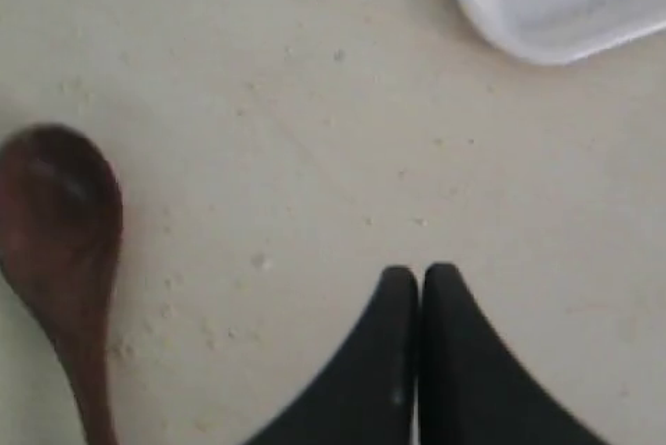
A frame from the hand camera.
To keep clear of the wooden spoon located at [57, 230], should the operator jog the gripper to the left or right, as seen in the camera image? right
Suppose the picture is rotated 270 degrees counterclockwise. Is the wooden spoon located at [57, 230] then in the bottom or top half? top
